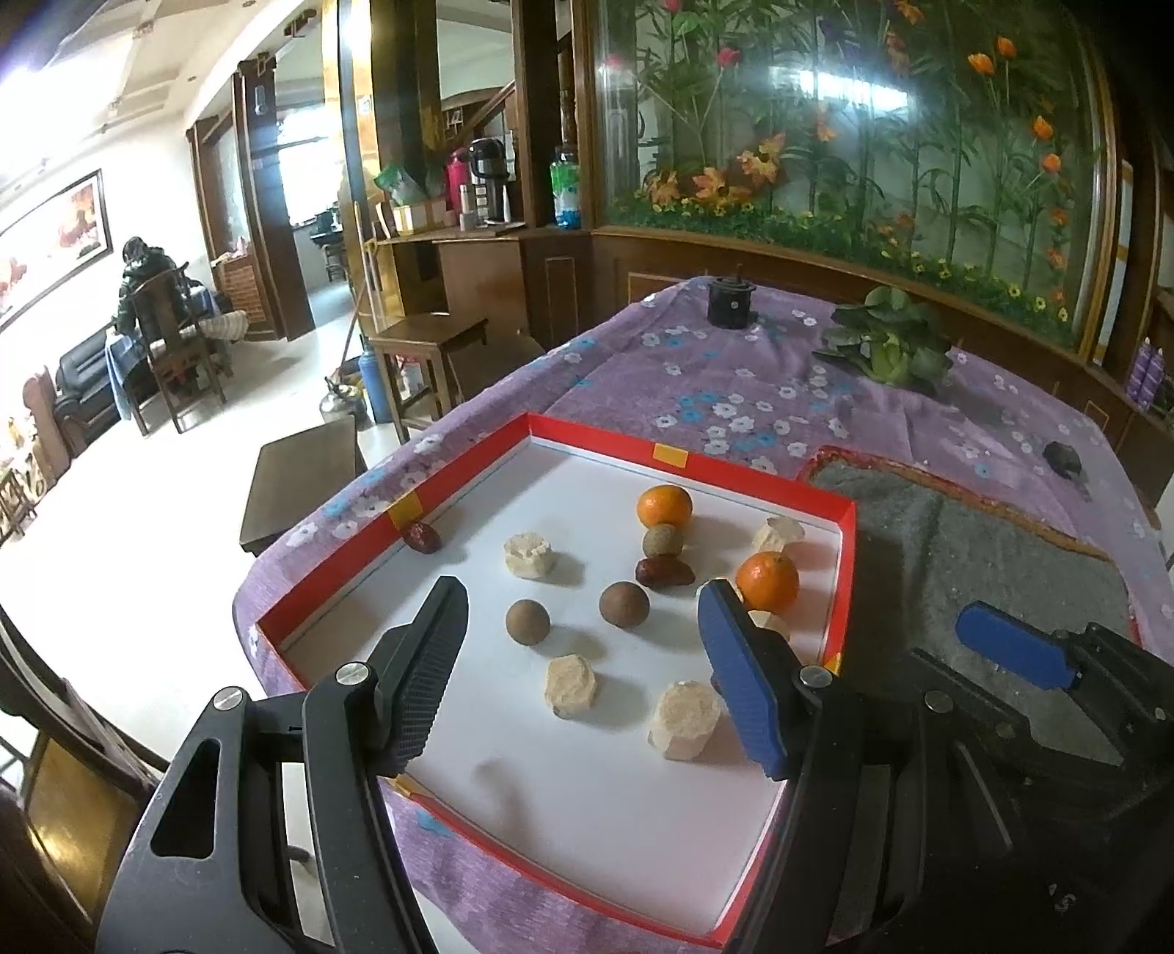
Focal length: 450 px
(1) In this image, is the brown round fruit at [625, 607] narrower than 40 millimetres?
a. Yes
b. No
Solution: a
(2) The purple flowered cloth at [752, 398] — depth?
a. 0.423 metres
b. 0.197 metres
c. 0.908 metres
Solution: a
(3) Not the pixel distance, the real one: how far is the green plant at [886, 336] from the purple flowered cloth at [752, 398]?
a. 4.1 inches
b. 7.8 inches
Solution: b
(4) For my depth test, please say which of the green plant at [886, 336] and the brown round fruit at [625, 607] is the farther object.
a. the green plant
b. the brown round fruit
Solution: a
